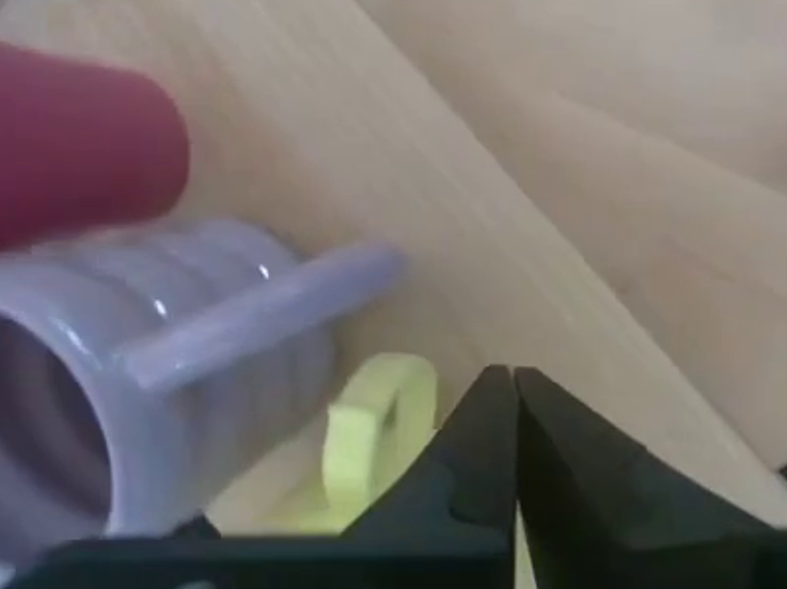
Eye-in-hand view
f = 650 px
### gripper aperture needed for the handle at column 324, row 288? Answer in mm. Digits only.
14

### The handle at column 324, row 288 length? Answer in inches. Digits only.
2.7

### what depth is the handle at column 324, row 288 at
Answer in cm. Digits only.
14.8

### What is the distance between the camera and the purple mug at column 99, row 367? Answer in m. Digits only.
0.139

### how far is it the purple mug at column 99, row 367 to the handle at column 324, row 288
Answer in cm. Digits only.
5.1

